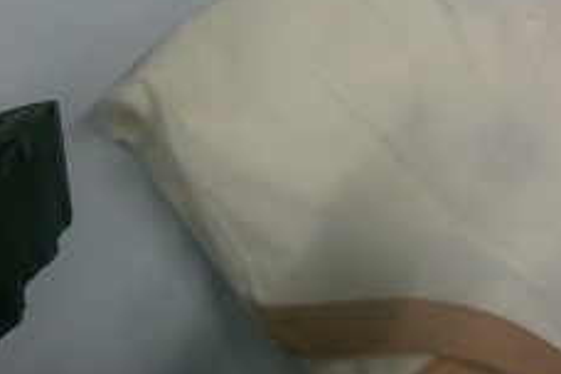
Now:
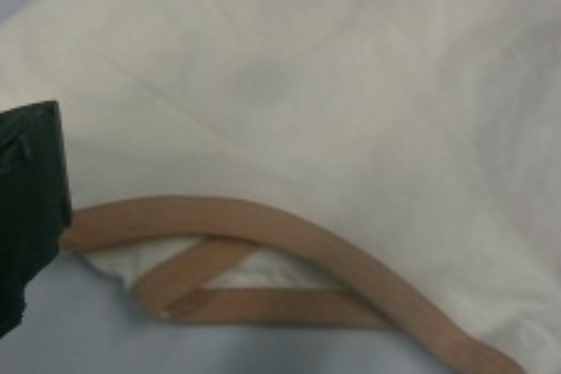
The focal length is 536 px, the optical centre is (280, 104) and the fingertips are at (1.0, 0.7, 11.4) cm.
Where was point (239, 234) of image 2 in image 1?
[486, 362]
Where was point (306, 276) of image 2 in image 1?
out of view
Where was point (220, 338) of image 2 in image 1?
out of view
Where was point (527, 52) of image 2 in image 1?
out of view
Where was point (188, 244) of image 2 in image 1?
[421, 364]
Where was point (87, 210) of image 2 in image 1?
[313, 307]
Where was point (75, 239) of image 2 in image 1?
[299, 344]
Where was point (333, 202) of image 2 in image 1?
out of view
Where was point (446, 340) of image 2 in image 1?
out of view
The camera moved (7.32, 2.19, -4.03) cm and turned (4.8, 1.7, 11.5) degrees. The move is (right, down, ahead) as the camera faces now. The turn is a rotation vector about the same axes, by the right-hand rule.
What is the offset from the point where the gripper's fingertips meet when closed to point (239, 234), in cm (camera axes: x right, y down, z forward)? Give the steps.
Same point in image 1: (486, 362)
Lens distortion: small
Corrected for the turn = (486, 362) rotated by (-4.8, -1.7, -11.5) degrees = (529, 369)
Disparity in x = 529 - 239 = 290 px
Pixels from centre = 529 - 280 = 249 px
Depth = (focal length * move right - pixels from centre * move ahead) / disparity = (536 * 7.32 - 249 * (-4.03)) / 290 = (3923.52 - (-1003.47)) / 290 = 4926.99 / 290 = 17.0 cm
Right of the camera = (x - centre x) * depth / focal length = (239 - 280) * 17.0 / 536 = -1.3 cm
Down from the camera = (y - centre y) * depth / focal length = (234 - 104) * 17.0 / 536 = 4.1 cm
Offset = (right, down, depth) - fingertips = (-1.3, 4.1, 17.0) - (1.0, 0.7, 11.4) = (-2.3, 3.4, 5.6) cm
Is that point where the fingertips would close? no
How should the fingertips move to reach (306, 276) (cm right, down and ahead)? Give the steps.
Same point in image 1: out of view, so can't triangulate
Depth: about 16.6 cm
Right of the camera = (x - centre x) * depth / focal length = (306 - 280) * 16.6 / 536 = 0.8 cm
Down from the camera = (y - centre y) * depth / focal length = (276 - 104) * 16.6 / 536 = 5.3 cm
Offset = (right, down, depth) - fingertips = (0.8, 5.3, 16.6) - (1.0, 0.7, 11.4) = (-0.2, 4.6, 5.2) cm
Is that point where the fingertips would close? no
